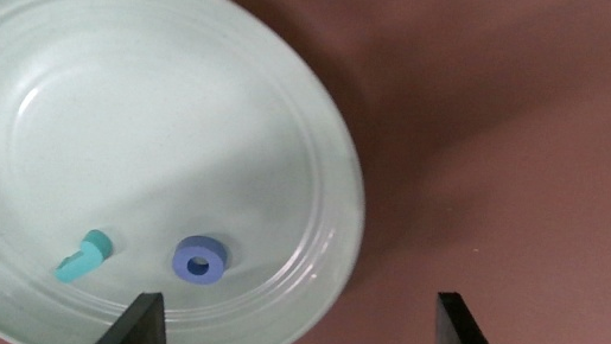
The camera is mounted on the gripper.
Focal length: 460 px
the move, not forward, that aims the claw at the plate at pixel 126,106? Give it in m. Answer in a sentence.
Answer: Shift it 0.074 meters to the left and 0.069 meters up.
The plate at pixel 126,106: still ahead of the fingertips after they advance 0.01 meters in the direction they face?
Answer: yes
